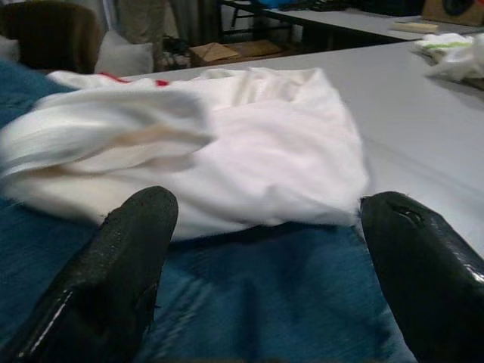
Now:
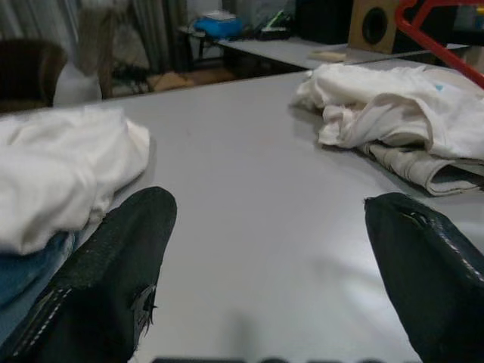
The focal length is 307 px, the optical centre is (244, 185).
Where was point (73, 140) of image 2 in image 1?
[315, 101]
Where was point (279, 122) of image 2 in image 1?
[438, 93]
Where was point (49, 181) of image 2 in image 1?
[351, 146]
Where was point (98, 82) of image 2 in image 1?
[151, 50]
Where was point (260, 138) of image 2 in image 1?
[437, 109]
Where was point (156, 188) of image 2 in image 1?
on the gripper
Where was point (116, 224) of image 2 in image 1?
on the gripper
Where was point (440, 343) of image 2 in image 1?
on the gripper
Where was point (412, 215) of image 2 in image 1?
on the gripper
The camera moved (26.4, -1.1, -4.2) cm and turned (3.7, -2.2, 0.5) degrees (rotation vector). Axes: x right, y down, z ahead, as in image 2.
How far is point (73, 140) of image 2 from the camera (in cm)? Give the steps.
In image 1: (315, 101)
Lens distortion: small
Corrected for the turn = (315, 101) rotated by (-3.7, 2.2, -0.5) degrees = (326, 121)
Shift in x = 326 - 73 = 253 px
Pixels from centre = 326 - 244 = 82 px
Depth = (focal length · move right - pixels from centre · move ahead) / shift = (307 · 26.4 - 82 · (-4.2)) / 253 = (8104.8 - (-344.4)) / 253 = 8449.2 / 253 = 33.4 cm
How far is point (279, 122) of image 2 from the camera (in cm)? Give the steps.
In image 1: (438, 93)
Lens distortion: small
Corrected for the turn = (438, 93) rotated by (-3.7, 2.2, -0.5) degrees = (451, 110)
Shift in x = 451 - 279 = 172 px
Pixels from centre = 451 - 244 = 207 px
Depth = (focal length · move right - pixels from centre · move ahead) / shift = (307 · 26.4 - 207 · (-4.2)) / 172 = (8104.8 - (-869.4)) / 172 = 8974.2 / 172 = 52.2 cm
